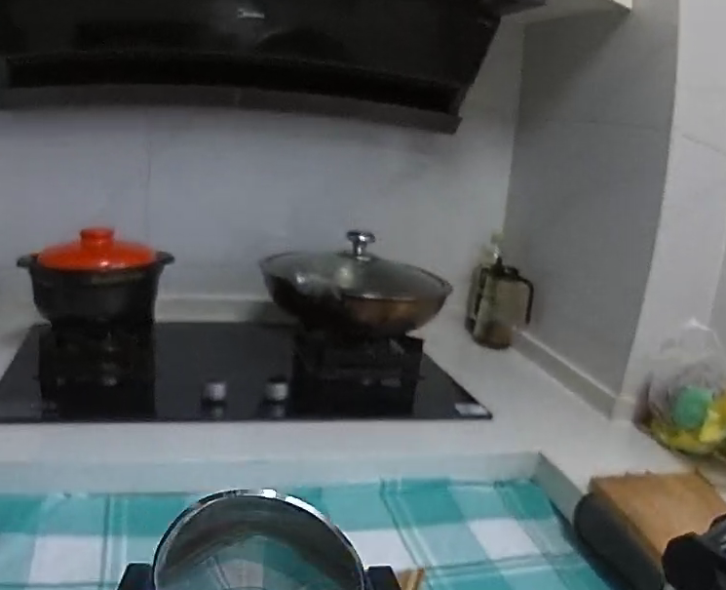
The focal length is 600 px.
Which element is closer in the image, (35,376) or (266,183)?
(35,376)

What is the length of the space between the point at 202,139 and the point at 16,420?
2.145 feet

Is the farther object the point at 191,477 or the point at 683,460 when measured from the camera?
the point at 683,460

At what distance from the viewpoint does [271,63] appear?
101.8 cm

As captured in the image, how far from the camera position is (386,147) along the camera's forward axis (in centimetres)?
122.8

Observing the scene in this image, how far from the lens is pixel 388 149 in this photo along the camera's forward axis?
123.1 centimetres

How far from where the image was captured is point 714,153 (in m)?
0.89

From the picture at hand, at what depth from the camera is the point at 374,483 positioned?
0.74 m

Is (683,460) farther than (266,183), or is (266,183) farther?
(266,183)

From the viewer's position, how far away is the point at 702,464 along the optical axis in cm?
83.6

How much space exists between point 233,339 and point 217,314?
141mm

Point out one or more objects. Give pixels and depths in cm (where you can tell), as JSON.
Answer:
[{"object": "black hob", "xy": [234, 379]}, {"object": "lidded wok", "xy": [352, 284], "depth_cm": 89.1}, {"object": "steel spoon", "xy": [261, 566], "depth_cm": 10.5}, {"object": "orange-lidded pot", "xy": [97, 274], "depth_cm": 78.4}]

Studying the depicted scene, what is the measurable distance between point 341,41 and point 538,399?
0.69 meters

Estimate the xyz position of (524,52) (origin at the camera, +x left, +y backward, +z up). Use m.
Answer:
(-0.373, -1.248, 0.553)

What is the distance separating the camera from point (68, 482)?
2.000 feet

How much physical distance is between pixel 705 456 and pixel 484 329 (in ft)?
1.78

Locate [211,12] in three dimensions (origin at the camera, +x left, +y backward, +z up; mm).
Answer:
(222, -898, 477)

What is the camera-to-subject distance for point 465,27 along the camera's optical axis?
1.01m
